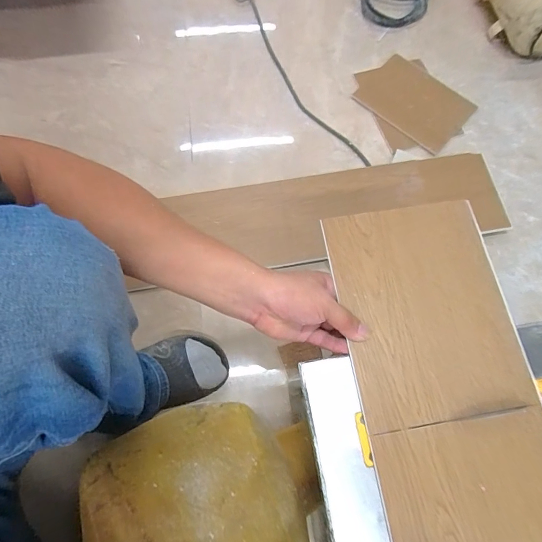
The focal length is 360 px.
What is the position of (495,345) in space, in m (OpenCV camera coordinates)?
(0.240, 0.079, 0.390)

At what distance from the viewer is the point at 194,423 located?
1.417ft

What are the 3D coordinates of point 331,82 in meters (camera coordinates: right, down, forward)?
(0.150, -0.466, 0.898)

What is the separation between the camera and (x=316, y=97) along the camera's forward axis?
88.9cm

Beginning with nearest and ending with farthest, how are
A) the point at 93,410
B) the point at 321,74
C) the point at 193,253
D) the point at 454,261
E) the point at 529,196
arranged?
the point at 93,410 → the point at 193,253 → the point at 454,261 → the point at 529,196 → the point at 321,74

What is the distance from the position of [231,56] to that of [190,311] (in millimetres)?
662

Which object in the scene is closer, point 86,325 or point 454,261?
point 86,325

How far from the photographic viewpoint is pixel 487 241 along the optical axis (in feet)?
2.50

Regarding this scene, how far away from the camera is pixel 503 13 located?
0.92m

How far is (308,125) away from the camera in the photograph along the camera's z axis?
33.15 inches

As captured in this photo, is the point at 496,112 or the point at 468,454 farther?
the point at 496,112

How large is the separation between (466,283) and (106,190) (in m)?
0.40

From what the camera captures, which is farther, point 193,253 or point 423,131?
point 423,131

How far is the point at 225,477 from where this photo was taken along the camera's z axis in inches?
15.25

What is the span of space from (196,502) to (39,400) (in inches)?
9.12

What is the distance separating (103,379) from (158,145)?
2.184 feet

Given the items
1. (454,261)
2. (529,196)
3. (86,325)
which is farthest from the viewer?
(529,196)

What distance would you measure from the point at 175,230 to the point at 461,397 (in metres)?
0.34

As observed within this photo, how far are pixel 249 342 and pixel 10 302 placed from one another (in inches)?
20.41

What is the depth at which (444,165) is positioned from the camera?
783mm

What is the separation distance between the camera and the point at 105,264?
0.777ft

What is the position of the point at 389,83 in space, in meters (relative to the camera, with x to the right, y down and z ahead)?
(0.290, -0.458, 0.891)

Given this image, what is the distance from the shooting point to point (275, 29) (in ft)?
3.09
